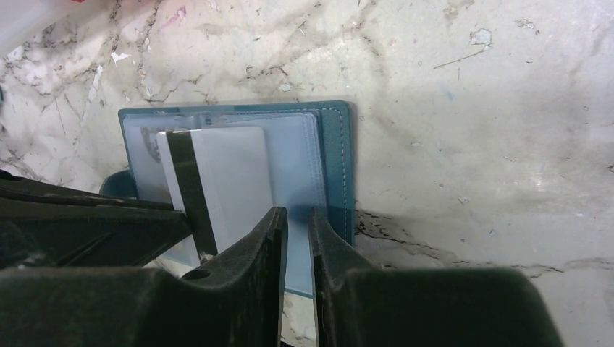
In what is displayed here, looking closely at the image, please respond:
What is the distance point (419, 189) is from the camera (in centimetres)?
13.1

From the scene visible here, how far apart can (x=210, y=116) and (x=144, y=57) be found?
6.8cm

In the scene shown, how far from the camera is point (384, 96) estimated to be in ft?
0.423

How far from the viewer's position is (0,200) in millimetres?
128

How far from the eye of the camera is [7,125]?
308 mm

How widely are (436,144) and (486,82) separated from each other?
0.028 metres

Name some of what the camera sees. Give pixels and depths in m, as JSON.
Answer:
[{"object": "silvery-grey credit card", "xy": [232, 173], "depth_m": 0.159}]

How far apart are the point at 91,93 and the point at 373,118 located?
0.212 m

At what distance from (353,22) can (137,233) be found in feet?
0.456

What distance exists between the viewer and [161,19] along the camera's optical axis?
178mm

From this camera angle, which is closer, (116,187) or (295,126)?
(295,126)

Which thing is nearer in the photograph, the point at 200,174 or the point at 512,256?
the point at 512,256

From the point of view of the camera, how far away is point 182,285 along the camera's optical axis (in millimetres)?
40

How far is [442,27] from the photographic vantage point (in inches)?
4.47

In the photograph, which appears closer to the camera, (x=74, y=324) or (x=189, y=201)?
(x=74, y=324)

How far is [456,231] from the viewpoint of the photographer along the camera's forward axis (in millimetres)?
128

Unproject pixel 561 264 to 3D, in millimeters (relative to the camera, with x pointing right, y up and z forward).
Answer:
(92, -32, 113)

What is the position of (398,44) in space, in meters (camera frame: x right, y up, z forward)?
(0.035, 0.051, 0.122)
